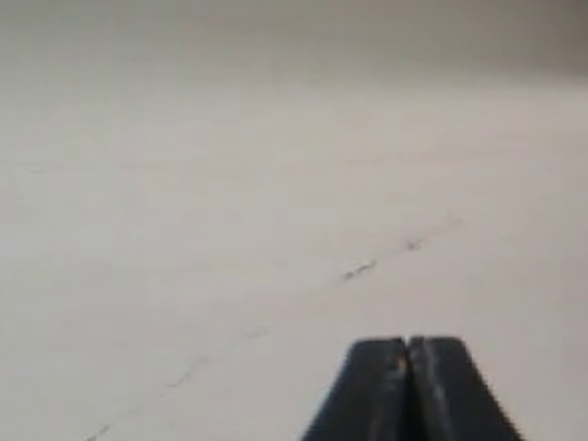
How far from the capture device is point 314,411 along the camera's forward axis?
327 mm

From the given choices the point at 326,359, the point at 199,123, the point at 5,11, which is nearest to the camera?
the point at 326,359

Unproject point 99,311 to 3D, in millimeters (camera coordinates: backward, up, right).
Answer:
(-377, -33, -71)

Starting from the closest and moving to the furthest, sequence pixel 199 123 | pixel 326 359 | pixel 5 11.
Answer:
pixel 326 359 → pixel 199 123 → pixel 5 11

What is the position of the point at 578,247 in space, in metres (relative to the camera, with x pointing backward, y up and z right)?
(-0.371, -0.011, 0.109)

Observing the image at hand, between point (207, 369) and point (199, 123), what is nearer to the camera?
point (207, 369)

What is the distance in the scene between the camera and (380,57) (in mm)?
502

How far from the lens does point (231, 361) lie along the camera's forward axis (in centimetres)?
34.9

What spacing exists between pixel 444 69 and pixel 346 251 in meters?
0.143

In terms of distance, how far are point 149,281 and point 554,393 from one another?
15.8 centimetres

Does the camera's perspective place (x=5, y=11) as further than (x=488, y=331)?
Yes

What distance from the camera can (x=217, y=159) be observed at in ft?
1.465

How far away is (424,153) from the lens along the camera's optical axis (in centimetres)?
43.1

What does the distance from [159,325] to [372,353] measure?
0.866 feet

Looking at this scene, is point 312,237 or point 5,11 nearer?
point 312,237

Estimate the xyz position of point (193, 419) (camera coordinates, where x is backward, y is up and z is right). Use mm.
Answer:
(-331, -64, -32)

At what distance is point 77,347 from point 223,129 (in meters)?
0.140

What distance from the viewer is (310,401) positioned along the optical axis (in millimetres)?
330

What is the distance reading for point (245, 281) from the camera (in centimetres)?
38.0

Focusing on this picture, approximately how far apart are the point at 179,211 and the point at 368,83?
0.123m

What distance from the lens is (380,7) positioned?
1.792ft

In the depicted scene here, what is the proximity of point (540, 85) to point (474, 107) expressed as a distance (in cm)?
3.7

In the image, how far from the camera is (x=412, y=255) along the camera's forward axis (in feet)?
1.244
